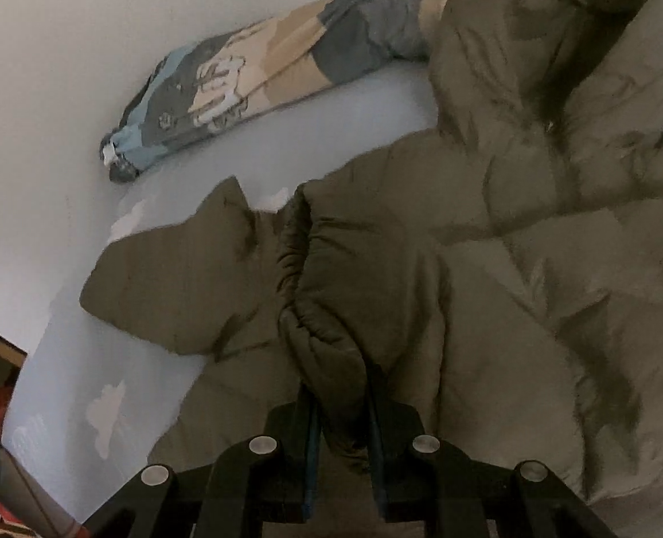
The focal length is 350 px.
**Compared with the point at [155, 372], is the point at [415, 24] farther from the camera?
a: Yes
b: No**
a

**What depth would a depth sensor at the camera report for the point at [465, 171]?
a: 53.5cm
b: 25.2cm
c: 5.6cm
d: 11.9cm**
b

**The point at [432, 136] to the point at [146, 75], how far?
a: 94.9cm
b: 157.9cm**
a

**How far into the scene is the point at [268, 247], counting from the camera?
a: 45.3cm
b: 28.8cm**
b

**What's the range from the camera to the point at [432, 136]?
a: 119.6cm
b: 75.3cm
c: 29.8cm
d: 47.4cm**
c

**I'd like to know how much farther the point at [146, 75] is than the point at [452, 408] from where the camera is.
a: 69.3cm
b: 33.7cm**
a

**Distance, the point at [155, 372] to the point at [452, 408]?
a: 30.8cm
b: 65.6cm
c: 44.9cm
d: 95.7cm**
a

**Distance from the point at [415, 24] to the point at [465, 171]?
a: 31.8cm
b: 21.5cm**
a

